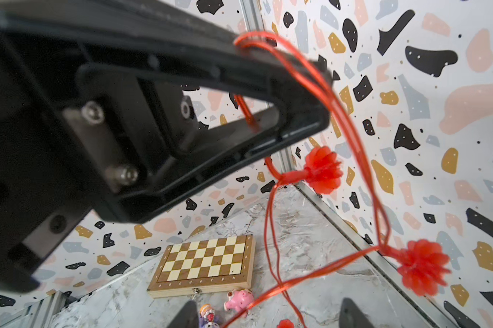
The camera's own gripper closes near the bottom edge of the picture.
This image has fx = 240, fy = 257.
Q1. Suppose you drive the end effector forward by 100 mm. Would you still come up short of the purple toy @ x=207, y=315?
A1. Yes

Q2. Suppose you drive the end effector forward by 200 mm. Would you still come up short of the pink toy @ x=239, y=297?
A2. Yes

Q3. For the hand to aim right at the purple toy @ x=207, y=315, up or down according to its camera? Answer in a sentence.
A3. For pointing at the purple toy @ x=207, y=315, the required shift in the wrist image is down.

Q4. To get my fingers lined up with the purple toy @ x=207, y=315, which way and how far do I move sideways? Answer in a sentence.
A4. Compared with the fingertips, the purple toy @ x=207, y=315 sits off to the side by 120 mm left.

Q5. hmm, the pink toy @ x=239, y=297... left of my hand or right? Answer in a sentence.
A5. The side of the gripper that the pink toy @ x=239, y=297 is on is the left.

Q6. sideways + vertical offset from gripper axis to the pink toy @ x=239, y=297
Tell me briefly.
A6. It's 62 mm left and 335 mm down.

